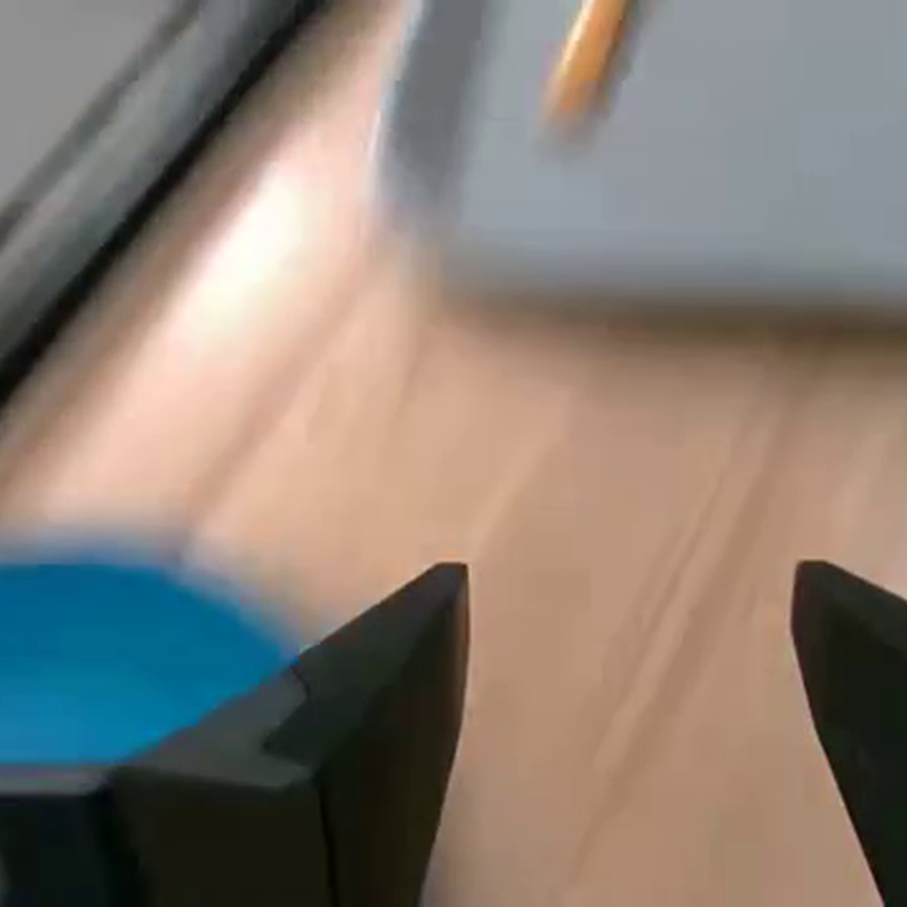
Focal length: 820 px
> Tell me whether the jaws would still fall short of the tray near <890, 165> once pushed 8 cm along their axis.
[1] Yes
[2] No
1
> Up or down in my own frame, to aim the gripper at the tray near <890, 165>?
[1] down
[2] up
2
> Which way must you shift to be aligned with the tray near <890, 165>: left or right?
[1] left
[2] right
2
